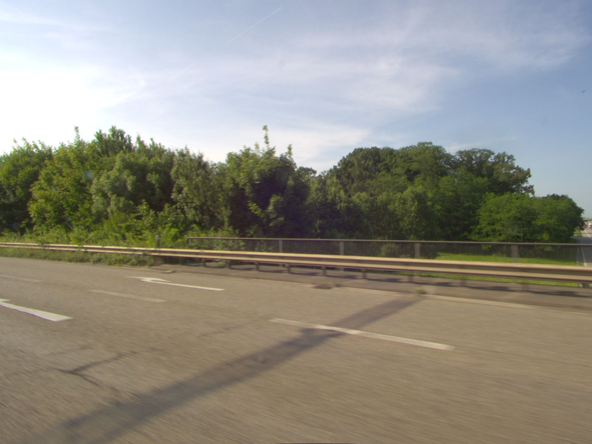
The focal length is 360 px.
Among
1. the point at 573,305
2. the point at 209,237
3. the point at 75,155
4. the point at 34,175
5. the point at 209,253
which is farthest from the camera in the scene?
the point at 34,175

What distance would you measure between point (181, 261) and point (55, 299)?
264 inches

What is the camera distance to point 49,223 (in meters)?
25.6

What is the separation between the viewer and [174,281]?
11004 millimetres

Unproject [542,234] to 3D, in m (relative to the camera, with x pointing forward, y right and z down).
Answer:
(76.65, 53.93, 2.69)

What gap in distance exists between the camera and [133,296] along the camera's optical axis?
8468 millimetres

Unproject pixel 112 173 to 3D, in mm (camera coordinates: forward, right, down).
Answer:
(22206, -10863, -2760)

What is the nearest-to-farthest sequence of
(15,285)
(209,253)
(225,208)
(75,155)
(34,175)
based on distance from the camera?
(15,285)
(209,253)
(225,208)
(75,155)
(34,175)

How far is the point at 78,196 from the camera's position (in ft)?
77.6

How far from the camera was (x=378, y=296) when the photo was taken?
8.42 m

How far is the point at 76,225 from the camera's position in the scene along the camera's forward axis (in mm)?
23964

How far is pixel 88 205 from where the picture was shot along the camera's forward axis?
73.4ft

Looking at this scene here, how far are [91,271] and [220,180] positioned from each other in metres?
7.51

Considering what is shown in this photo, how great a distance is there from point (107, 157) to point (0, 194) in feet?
29.4

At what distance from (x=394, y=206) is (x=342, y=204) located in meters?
30.4

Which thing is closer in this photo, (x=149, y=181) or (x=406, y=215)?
(x=149, y=181)

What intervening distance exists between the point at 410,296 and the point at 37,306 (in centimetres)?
785

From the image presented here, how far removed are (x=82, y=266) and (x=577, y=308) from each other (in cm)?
1699

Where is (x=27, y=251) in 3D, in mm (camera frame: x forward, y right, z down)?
(21584, -15332, 1607)

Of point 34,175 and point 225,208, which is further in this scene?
point 34,175

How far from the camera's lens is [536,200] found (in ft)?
248

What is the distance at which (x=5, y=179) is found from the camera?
96.0ft

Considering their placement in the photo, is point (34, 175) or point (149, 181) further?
point (34, 175)
